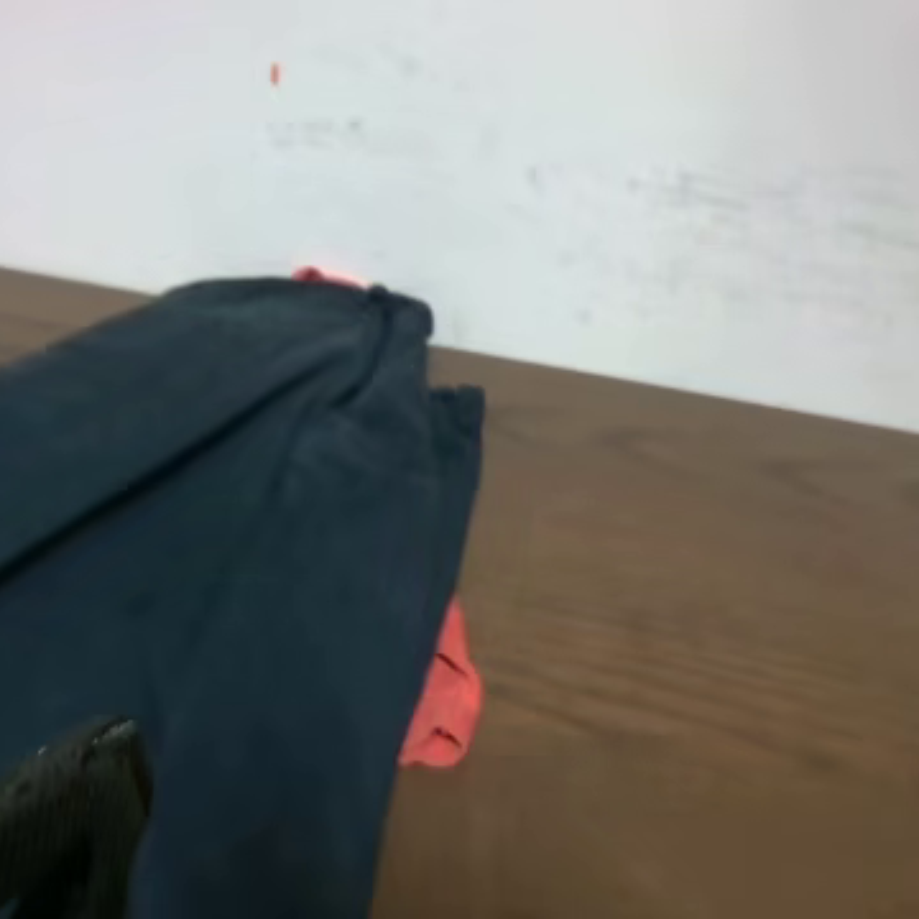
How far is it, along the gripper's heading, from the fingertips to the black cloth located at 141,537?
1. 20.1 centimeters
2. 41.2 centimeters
1
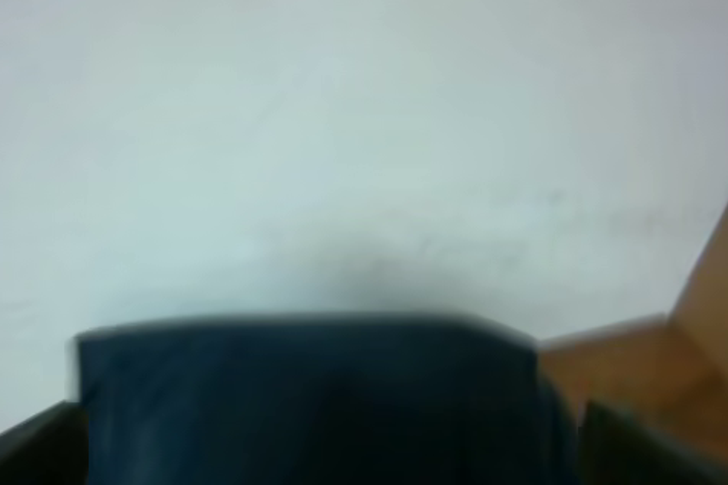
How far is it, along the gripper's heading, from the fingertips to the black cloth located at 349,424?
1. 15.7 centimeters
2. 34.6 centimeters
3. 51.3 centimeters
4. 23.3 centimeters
1
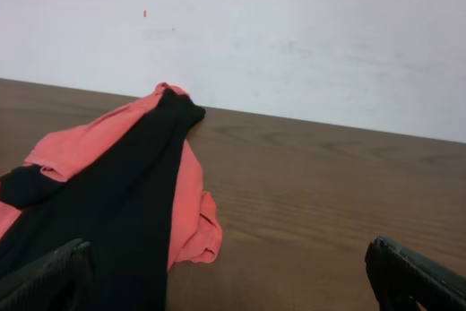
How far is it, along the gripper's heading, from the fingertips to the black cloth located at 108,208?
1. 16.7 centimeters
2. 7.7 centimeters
1
